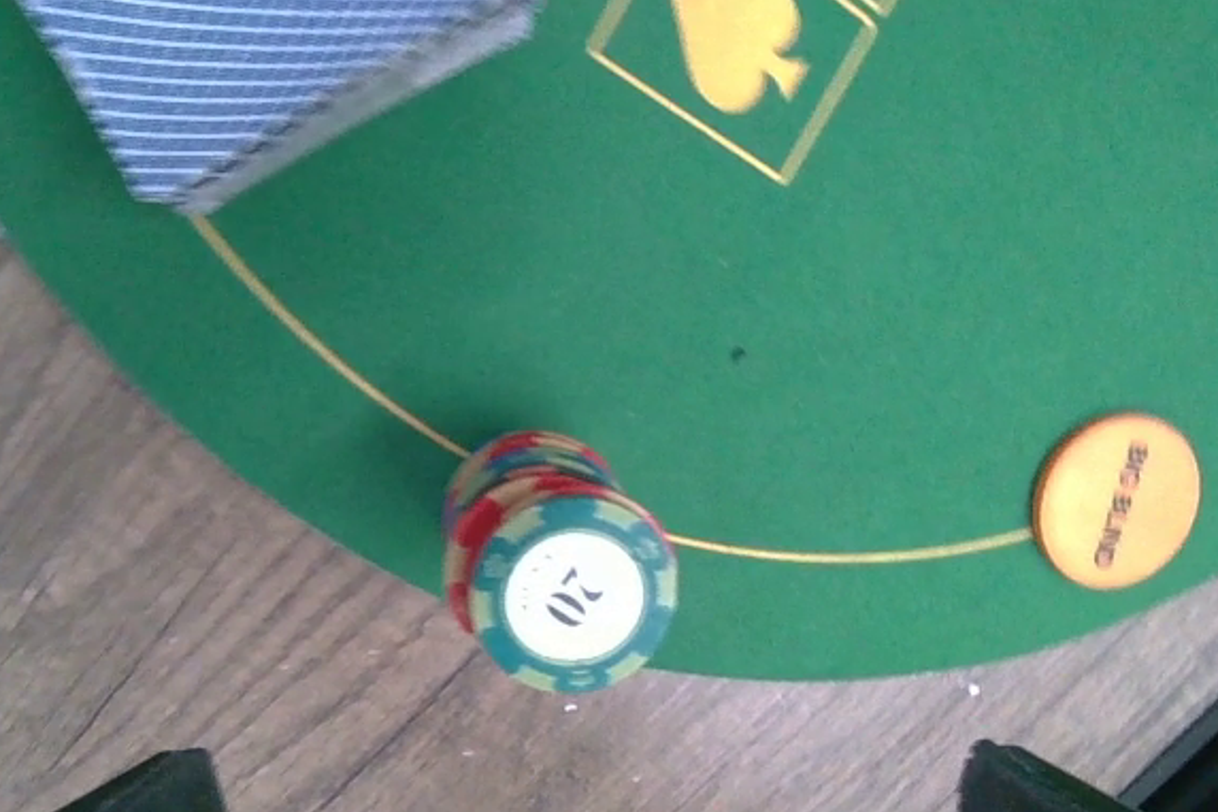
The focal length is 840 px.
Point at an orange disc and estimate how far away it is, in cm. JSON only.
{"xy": [1118, 491], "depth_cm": 23.0}
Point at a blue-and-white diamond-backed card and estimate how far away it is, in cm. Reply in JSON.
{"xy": [209, 79], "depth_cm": 15.3}
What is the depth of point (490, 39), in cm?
17.3
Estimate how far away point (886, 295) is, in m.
0.21
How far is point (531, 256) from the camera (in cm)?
20.0
